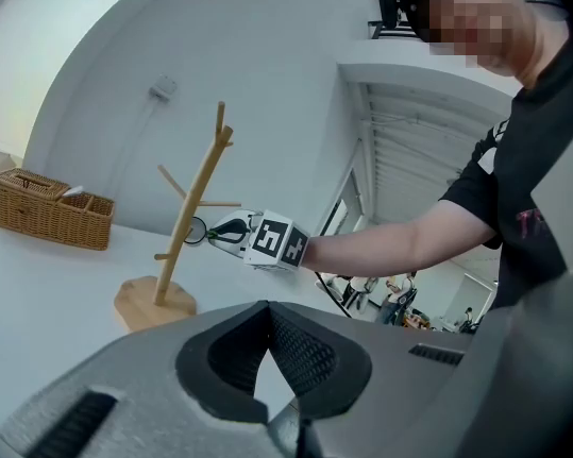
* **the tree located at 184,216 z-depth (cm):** 21.1
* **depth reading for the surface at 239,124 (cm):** 67.5
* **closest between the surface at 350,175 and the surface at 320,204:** surface at 320,204
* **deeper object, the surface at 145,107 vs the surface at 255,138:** surface at 255,138
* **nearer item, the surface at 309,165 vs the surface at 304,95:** surface at 304,95
